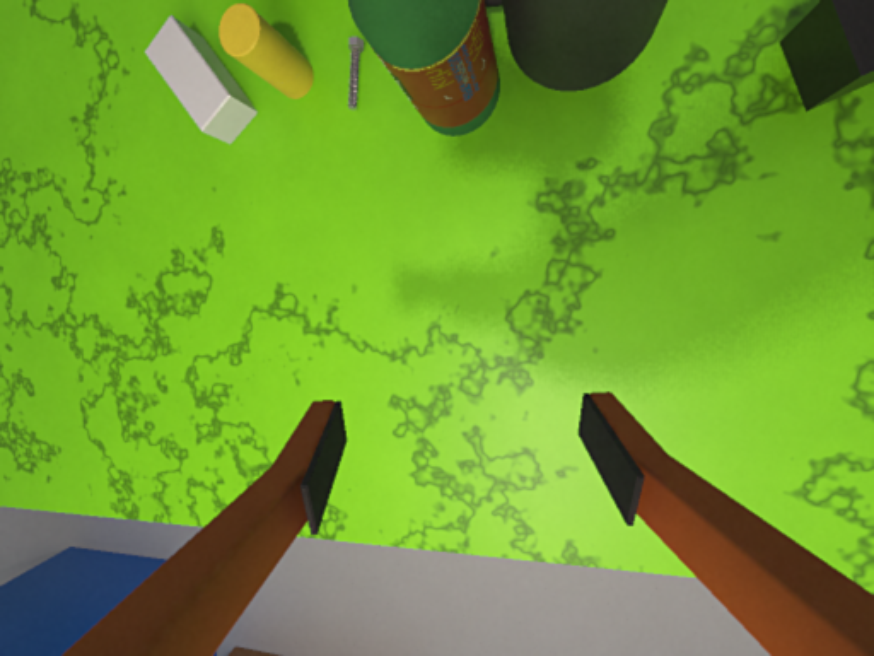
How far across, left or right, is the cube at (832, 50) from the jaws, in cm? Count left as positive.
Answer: -16.8
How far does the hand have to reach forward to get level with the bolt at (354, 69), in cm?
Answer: 19.9
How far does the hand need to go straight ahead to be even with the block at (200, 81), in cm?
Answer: 20.5
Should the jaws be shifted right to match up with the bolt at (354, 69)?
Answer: No
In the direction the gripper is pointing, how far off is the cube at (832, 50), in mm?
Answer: 107
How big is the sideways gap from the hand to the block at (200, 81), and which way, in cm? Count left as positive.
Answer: +16.4
